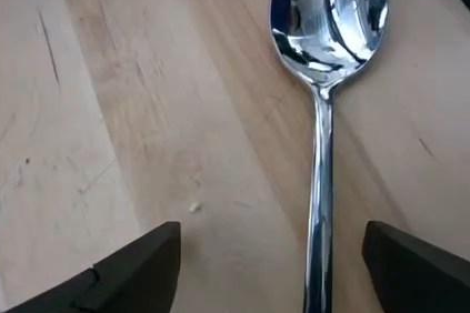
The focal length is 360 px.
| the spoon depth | 0.116 m |
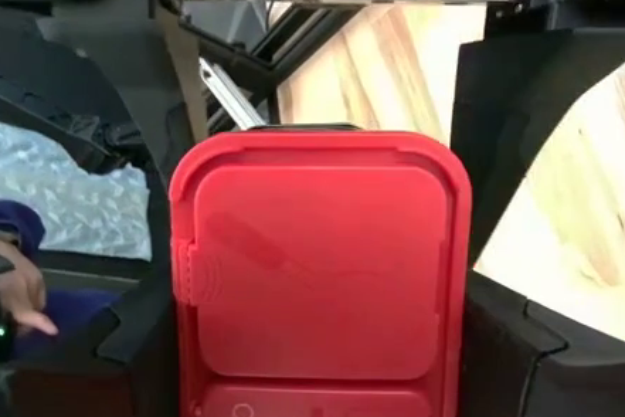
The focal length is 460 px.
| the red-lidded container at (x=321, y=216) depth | 0.070 m |
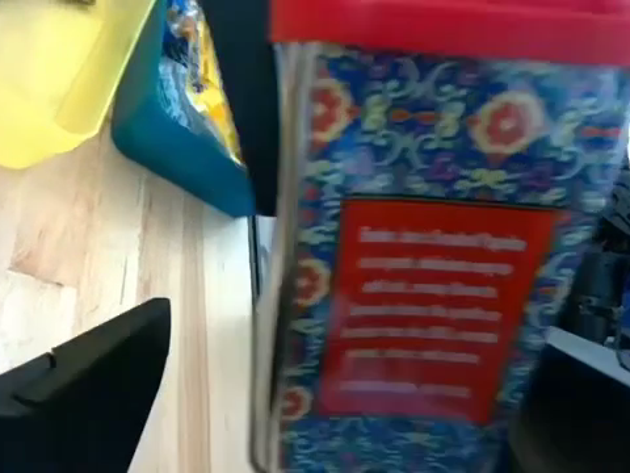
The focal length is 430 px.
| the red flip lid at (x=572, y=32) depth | 0.049 m |
